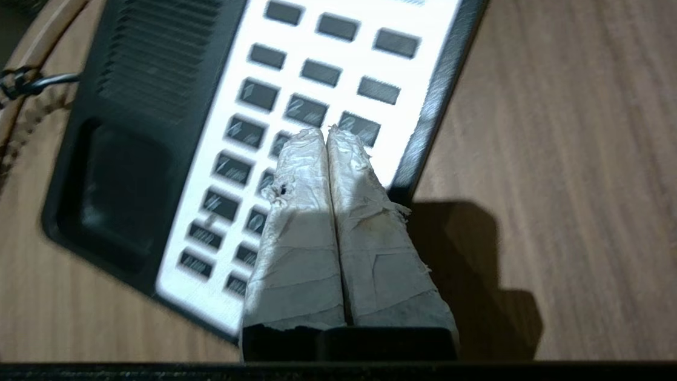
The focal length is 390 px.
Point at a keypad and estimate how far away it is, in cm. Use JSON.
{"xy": [306, 110], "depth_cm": 13.6}
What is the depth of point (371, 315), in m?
0.067
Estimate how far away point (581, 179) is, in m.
0.153
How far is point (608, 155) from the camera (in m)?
0.152
